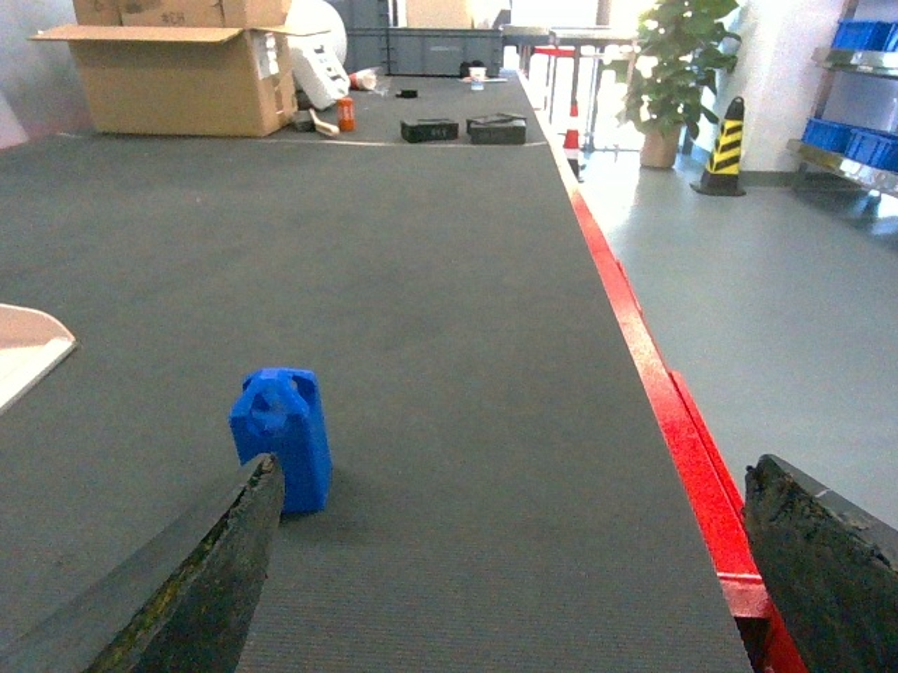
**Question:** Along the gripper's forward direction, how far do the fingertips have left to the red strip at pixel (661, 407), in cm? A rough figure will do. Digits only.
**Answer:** 31

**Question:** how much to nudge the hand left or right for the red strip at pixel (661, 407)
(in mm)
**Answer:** right by 158

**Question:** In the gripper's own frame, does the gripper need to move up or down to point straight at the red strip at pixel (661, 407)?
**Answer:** down

